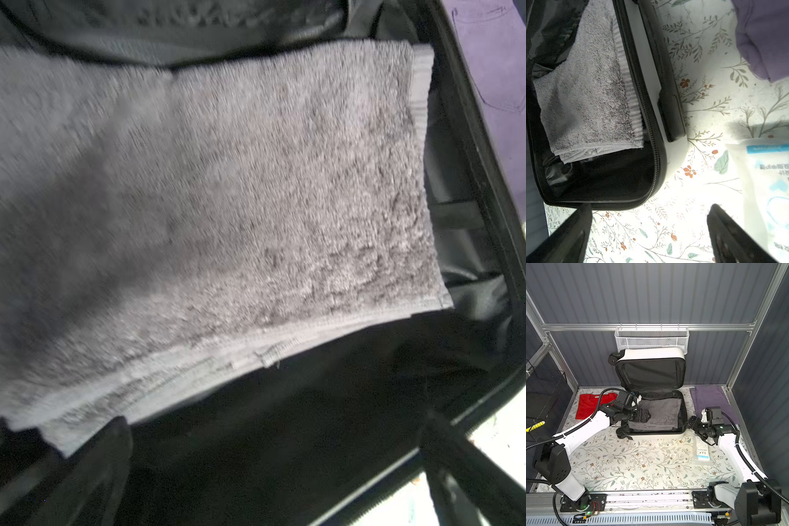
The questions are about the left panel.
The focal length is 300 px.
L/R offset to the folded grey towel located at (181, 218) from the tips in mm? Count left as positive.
59

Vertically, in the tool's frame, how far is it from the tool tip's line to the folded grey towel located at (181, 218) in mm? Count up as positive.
25

